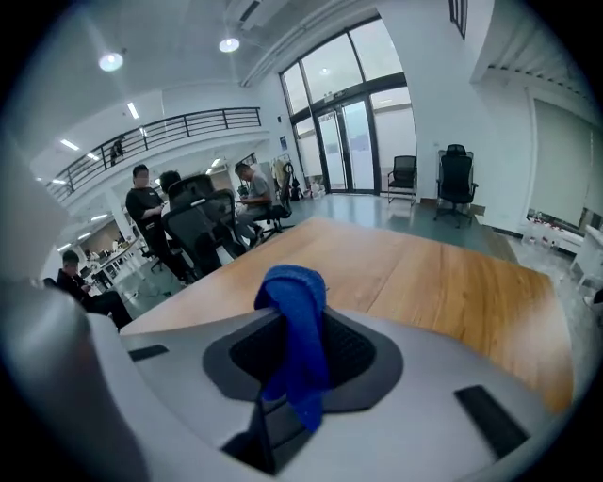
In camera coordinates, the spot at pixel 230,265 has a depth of 0.50 m.
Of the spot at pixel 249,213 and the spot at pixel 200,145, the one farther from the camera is the spot at pixel 200,145.
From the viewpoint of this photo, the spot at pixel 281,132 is 4.17 m away.
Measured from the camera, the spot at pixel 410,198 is 2.73 m away.
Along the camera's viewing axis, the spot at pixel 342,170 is 3.77 m out.
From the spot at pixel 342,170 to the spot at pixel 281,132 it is 2.54 m.
